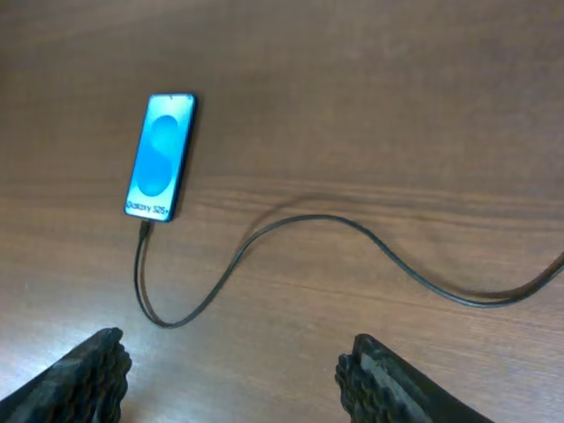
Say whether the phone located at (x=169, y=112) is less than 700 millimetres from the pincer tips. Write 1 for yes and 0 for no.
1
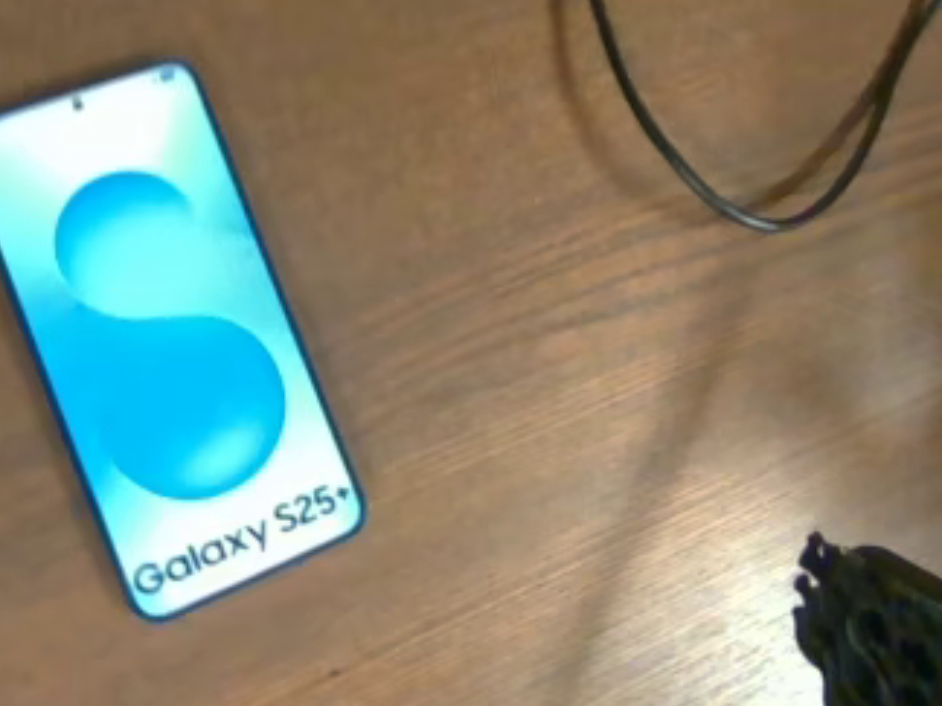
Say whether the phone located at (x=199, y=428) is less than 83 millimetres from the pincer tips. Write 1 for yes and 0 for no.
0
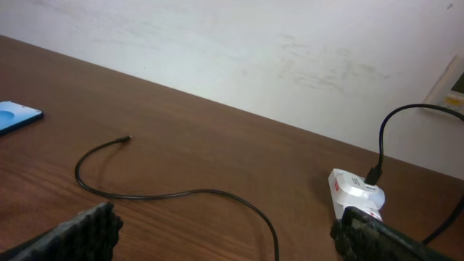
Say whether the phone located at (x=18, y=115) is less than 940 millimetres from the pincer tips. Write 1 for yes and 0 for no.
1
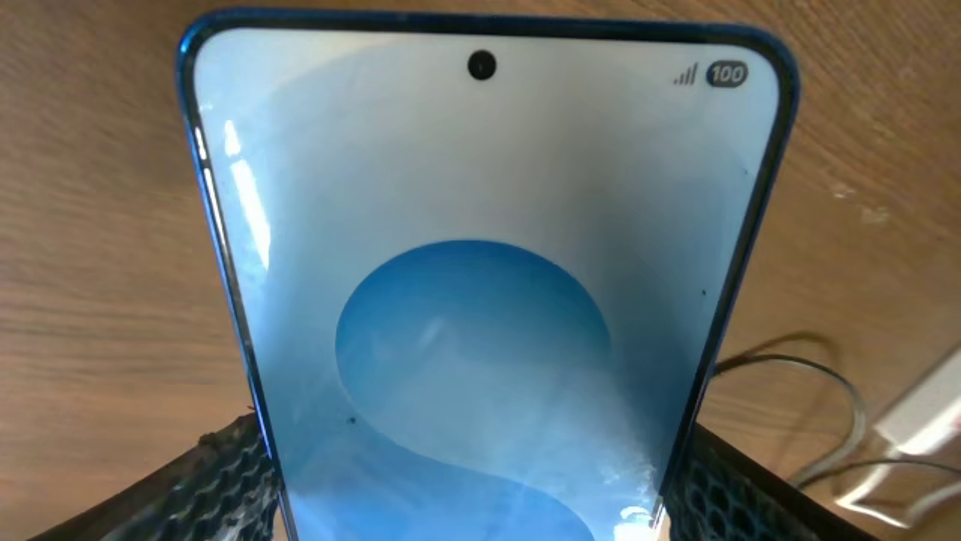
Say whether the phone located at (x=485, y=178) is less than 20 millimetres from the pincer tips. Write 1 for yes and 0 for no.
0
